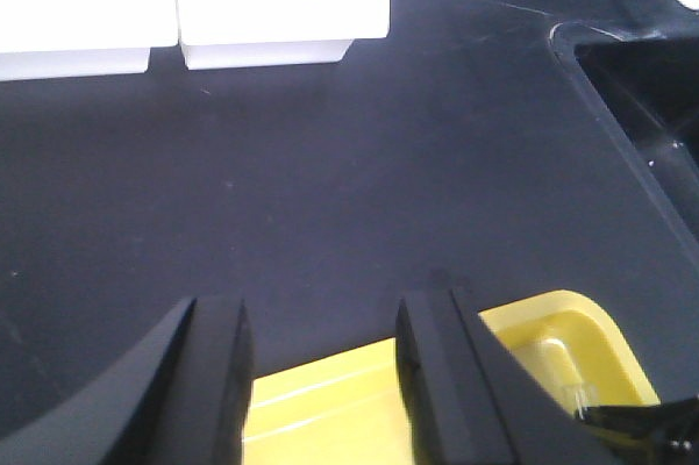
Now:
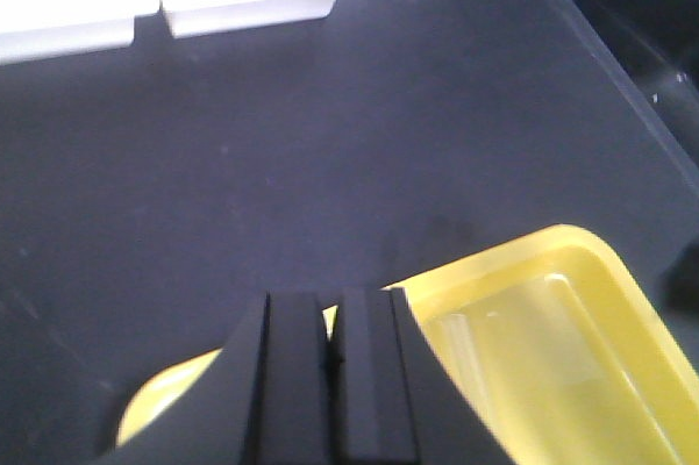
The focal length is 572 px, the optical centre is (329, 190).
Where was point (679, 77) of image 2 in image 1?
[675, 143]
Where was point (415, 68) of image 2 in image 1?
[423, 118]
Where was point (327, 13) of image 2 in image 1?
[339, 59]
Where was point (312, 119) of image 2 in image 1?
[318, 161]
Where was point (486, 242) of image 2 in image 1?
[485, 299]
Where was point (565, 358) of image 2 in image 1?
hidden
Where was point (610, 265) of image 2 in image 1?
[608, 334]
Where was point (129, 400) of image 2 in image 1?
hidden
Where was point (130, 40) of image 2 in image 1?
[144, 68]
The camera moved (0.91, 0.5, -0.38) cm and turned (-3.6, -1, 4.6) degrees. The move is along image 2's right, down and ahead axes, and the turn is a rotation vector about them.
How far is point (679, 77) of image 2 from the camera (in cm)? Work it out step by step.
Same point in image 1: (675, 143)
Lens distortion: small
Without the rotation = (675, 143) rotated by (3.6, 1, -4.6) degrees = (685, 77)
Parallax in x = 685 − 679 = 6 px, too small to triangulate
Estimated depth ≈ 86.1 cm
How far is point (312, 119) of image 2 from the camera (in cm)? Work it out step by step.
Same point in image 1: (318, 161)
Lens distortion: small
Without the rotation = (318, 161) rotated by (3.6, 1, -4.6) degrees = (324, 125)
Parallax in x = 324 − 312 = 12 px
Pixels from centre = 324 − 329 = -5 px
Depth = (focal length × move right − pixels from centre × move ahead) ÷ parallax = (572 × 0.91 − (-5) × (-0.38)) ÷ 12 = (520.52 − 1.9) ÷ 12 = 518.62 ÷ 12 = 43.2 cm
